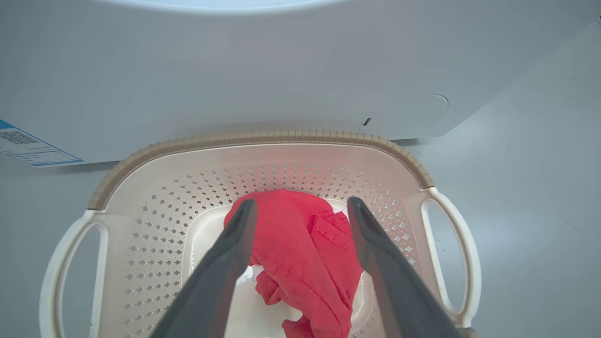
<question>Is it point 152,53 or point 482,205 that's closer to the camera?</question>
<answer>point 152,53</answer>
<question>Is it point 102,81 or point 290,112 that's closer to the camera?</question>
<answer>point 102,81</answer>
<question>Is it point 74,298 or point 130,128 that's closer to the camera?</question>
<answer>point 130,128</answer>
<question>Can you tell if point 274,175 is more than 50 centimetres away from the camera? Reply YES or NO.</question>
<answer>NO</answer>
